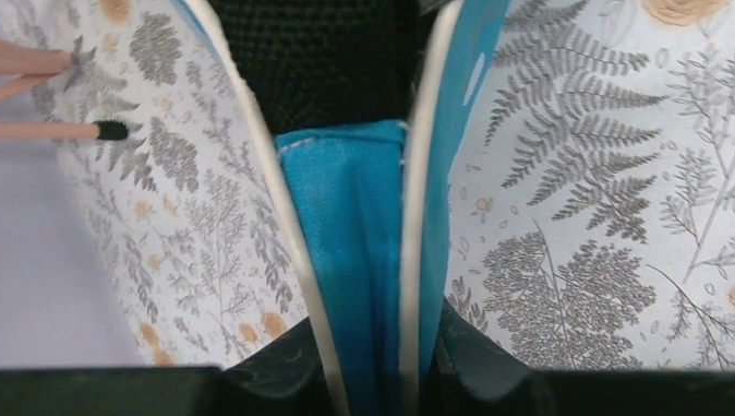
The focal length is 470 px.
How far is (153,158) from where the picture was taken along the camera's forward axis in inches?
18.01

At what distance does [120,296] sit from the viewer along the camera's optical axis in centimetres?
55.8

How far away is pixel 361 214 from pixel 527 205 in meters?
0.241

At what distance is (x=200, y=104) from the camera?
40.7 centimetres

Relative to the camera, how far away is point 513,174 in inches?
11.50

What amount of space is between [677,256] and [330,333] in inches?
10.15

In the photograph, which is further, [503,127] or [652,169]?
[503,127]

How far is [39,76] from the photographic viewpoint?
447 millimetres

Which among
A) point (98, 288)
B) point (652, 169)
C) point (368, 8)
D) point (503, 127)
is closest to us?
point (368, 8)

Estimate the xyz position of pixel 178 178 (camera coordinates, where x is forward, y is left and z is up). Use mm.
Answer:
(448, 175, 27)

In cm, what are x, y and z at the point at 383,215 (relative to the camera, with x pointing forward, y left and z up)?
(7.5, -0.3, -0.1)

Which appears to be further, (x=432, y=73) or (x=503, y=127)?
(x=503, y=127)

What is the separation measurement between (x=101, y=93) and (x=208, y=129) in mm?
137

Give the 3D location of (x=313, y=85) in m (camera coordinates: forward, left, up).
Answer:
(0.068, 0.008, 0.017)

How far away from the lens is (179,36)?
397 mm

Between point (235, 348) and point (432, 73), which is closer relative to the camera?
point (432, 73)

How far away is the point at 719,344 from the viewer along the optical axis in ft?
0.845

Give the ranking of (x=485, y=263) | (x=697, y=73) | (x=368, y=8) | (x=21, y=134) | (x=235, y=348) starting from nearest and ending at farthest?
1. (x=368, y=8)
2. (x=697, y=73)
3. (x=485, y=263)
4. (x=21, y=134)
5. (x=235, y=348)

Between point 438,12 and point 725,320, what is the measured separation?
284 millimetres

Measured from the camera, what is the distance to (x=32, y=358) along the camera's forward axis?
49.8cm

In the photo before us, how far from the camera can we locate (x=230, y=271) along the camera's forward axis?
1.478ft

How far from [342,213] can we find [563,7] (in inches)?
9.39

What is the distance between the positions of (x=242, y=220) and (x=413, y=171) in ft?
1.206
